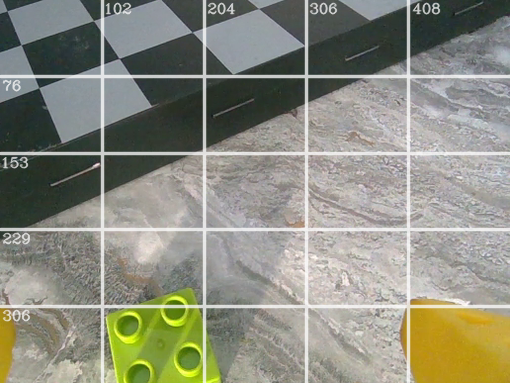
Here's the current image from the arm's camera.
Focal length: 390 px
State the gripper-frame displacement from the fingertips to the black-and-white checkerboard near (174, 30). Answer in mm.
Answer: left 16 mm, up 55 mm, forward 145 mm
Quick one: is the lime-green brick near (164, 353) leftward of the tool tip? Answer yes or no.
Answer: yes
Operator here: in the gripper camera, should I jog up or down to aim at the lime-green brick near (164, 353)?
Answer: down
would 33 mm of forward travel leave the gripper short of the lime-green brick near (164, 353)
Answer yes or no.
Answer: no
